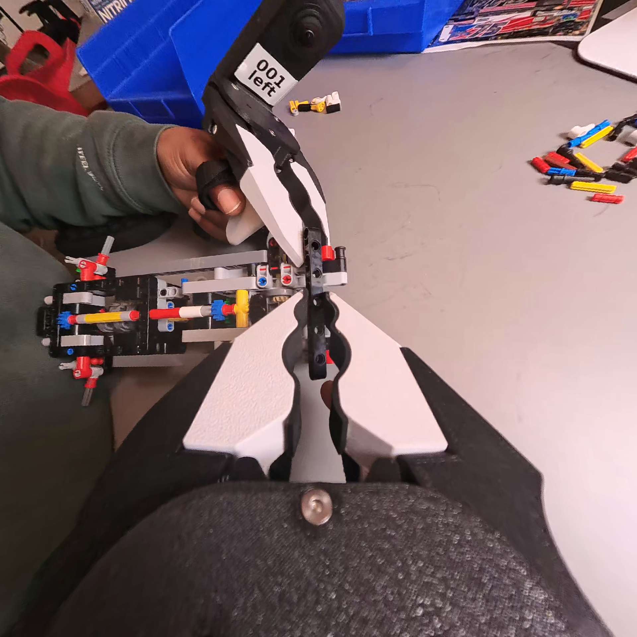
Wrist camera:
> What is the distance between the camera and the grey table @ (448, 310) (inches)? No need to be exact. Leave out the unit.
7
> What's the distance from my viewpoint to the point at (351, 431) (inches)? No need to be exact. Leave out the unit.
3
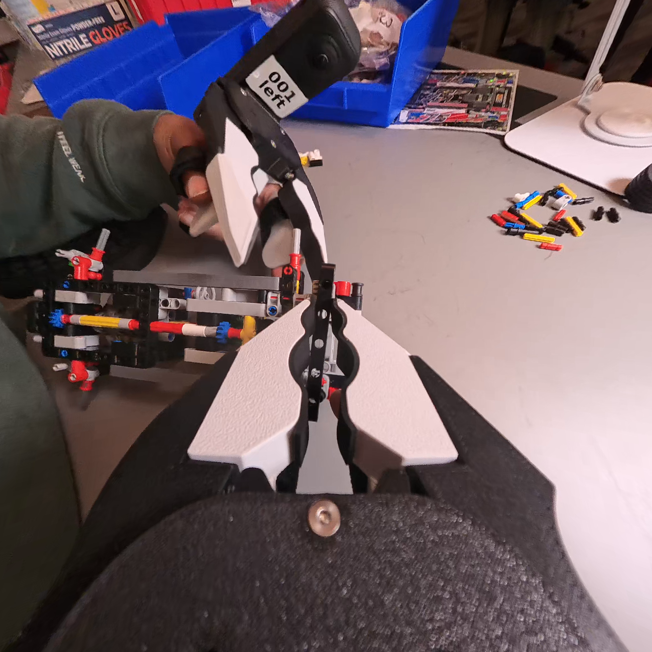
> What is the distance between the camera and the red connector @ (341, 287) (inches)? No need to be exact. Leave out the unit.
6
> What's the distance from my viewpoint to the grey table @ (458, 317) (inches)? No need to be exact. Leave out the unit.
9
